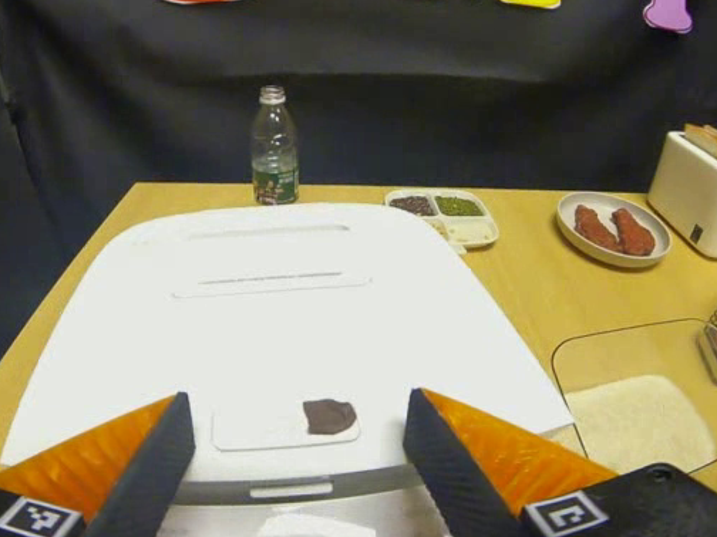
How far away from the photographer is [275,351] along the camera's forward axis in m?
0.21

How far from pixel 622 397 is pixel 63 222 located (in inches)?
38.52

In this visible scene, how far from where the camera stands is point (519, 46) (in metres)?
0.68

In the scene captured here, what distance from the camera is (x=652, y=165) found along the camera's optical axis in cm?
78.7

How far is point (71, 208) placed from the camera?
0.77m

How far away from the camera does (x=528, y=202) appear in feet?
2.27

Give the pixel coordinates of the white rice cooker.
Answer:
(283, 311)

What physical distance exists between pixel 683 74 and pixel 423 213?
0.69 meters

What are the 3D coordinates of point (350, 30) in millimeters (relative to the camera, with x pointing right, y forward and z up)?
(-4, 640, 434)

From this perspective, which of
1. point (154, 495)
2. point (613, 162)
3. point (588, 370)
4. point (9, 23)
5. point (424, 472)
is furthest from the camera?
point (613, 162)

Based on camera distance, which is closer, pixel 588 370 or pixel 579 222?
pixel 588 370

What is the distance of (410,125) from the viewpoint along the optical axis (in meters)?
0.75

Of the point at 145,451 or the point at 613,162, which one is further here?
the point at 613,162

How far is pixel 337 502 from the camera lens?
0.535ft

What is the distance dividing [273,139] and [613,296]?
0.47 metres

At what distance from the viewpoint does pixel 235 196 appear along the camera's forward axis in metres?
0.66

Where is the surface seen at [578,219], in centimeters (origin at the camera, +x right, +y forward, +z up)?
(33.4, 62.7, 7.5)

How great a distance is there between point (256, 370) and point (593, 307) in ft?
1.42
